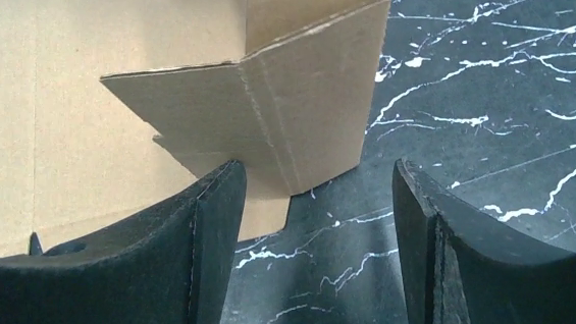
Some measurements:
The distance from the fingertips to the plain brown thin-cardboard paper box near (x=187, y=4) is 16 centimeters.
